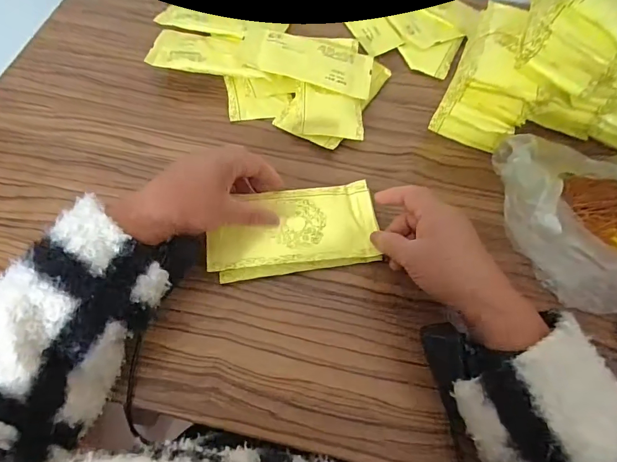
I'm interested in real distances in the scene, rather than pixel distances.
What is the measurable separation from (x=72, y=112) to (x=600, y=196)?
0.631 meters

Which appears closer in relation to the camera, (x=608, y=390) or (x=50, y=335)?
(x=50, y=335)

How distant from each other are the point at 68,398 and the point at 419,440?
0.276 meters

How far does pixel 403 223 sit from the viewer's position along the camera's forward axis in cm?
39.1

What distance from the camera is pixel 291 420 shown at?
0.317 meters

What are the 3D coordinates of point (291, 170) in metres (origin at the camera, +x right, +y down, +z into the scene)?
(-0.020, -0.068, 0.424)

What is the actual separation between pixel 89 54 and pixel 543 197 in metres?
0.577

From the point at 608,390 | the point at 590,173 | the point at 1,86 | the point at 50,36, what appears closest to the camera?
the point at 608,390

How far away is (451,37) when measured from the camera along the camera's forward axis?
0.568m

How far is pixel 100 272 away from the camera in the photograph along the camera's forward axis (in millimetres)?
256

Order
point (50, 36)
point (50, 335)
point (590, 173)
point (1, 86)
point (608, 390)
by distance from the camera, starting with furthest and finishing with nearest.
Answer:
point (50, 36) > point (1, 86) > point (590, 173) > point (608, 390) > point (50, 335)

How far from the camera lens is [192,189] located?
0.304 metres

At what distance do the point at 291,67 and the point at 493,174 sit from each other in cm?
27.1

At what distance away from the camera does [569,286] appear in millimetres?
388

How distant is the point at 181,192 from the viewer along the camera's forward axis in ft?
0.981

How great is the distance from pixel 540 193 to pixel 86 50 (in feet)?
1.911

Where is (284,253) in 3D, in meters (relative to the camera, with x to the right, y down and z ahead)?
(-0.025, 0.022, 0.375)

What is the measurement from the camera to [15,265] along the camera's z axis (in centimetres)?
25.8

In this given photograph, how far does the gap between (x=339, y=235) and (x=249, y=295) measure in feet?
0.360

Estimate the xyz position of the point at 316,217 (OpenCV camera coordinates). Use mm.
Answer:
(7, -14, 394)

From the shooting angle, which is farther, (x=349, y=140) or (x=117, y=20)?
(x=117, y=20)

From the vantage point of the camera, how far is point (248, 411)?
31.8 cm

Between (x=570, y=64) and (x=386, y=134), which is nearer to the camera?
(x=570, y=64)
